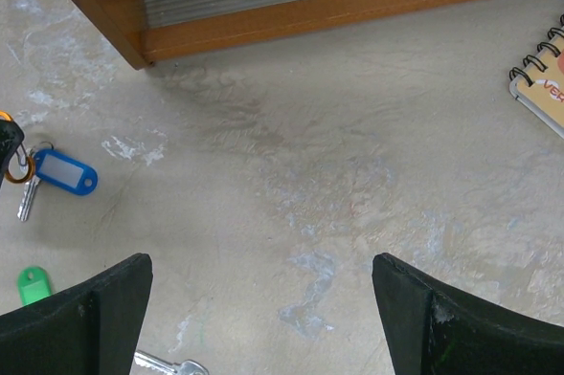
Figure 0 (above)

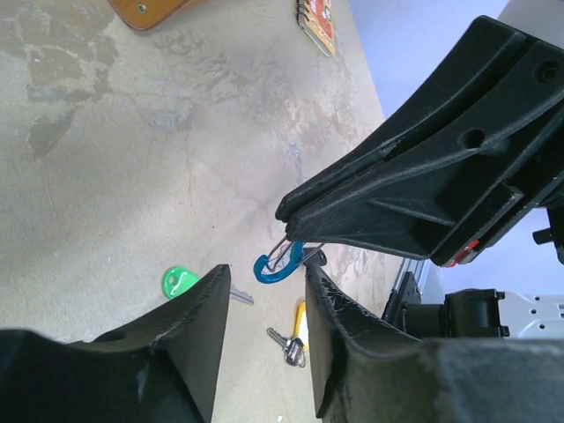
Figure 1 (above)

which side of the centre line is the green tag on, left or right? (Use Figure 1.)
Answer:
Left
